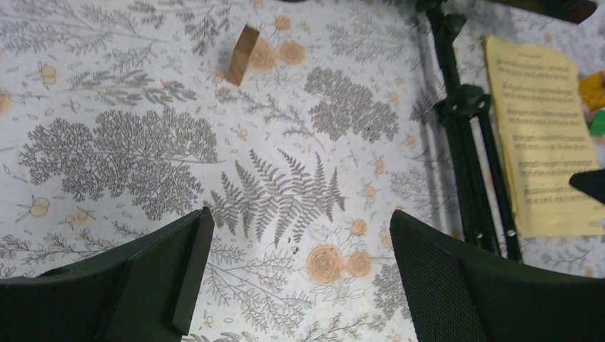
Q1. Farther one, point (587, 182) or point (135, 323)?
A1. point (587, 182)

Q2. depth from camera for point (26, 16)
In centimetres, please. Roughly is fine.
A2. around 27 cm

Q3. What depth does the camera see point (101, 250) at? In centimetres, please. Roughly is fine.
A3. around 25 cm

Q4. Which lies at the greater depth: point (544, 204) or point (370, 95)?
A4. point (544, 204)

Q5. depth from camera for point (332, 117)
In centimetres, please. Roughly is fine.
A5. around 36 cm

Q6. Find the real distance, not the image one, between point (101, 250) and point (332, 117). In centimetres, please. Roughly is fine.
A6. around 26 cm

